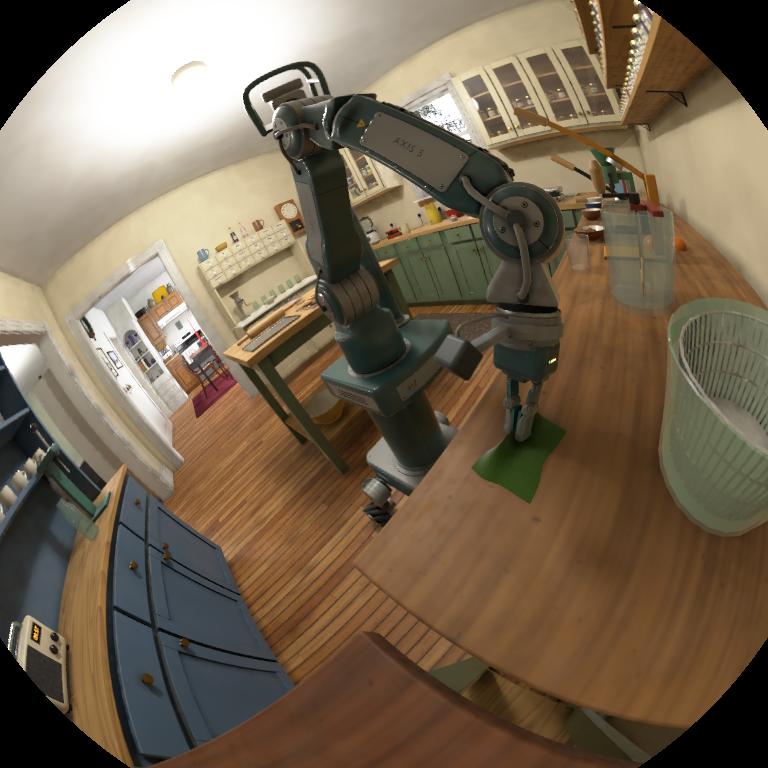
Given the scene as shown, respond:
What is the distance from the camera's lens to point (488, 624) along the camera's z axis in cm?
14.6

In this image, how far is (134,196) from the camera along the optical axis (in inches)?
59.49

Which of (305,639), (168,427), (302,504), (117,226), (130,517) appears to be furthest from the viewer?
(168,427)

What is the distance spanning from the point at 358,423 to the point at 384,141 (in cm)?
180.9

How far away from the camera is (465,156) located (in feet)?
0.56

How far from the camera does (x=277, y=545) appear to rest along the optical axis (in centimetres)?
130.7

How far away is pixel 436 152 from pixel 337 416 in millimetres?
1478

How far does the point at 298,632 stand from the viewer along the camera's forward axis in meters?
0.84

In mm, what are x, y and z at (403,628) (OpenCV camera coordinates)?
(74, 928, 763)

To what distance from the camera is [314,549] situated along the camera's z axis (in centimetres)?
121.6

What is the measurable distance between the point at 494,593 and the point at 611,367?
0.31m

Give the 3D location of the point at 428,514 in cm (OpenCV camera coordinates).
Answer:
(4.4, 13.0, 25.4)

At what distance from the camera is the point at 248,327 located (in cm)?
255.9

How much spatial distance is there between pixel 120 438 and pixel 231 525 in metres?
1.60

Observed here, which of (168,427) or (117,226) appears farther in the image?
(168,427)

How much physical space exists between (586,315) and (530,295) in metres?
0.31

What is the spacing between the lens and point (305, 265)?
10.574 feet

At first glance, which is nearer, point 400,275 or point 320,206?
point 320,206

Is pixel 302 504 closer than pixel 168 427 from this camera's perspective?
Yes

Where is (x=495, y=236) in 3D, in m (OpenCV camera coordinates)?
(0.087, -0.115, 0.184)

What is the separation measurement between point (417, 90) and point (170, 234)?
304.7 cm

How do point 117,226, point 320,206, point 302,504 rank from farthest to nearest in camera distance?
1. point 117,226
2. point 302,504
3. point 320,206

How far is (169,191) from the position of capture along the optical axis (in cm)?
196.3
